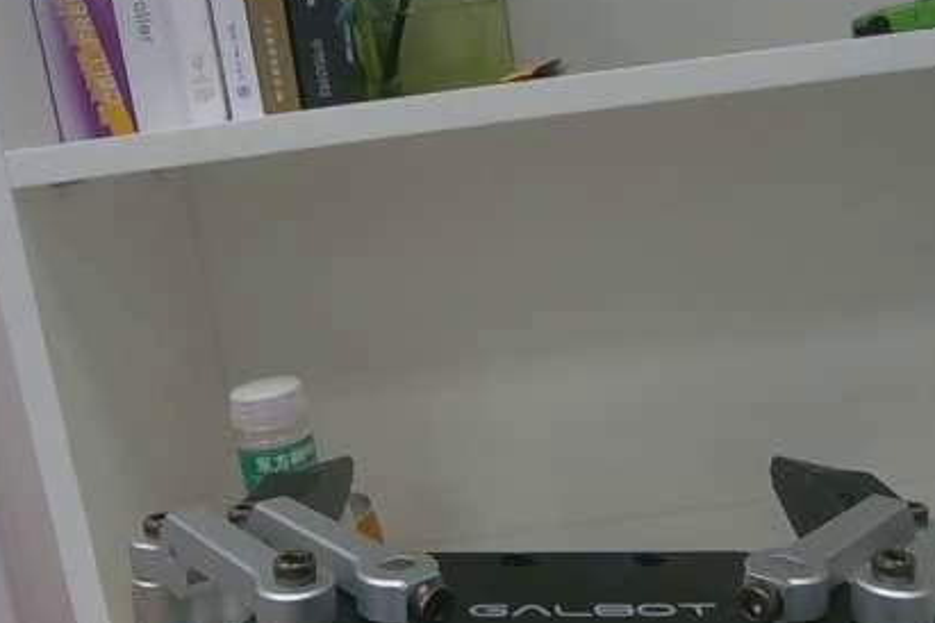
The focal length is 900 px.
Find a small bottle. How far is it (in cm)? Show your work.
Position in the image: (269, 405)
Edges: (234, 440), (310, 425)
Span in the image = √((310 - 234)² + (440 - 425)²) = 77 px
Real span ≈ 4.0 cm
Depth = focal length · real span / span in the image = 900 · 4.0 / 77 = 46.8 cm
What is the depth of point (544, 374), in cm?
69.9
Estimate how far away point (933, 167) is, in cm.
67.4
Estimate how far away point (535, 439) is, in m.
0.71
